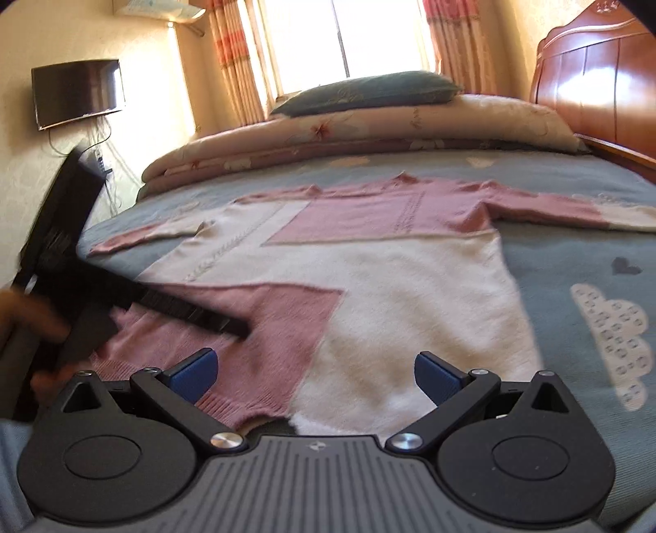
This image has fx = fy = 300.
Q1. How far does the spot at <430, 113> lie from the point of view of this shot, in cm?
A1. 81.4 centimetres from the camera.

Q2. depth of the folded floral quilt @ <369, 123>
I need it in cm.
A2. About 88.5 centimetres from the camera.

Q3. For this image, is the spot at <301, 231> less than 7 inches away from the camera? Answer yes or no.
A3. No.

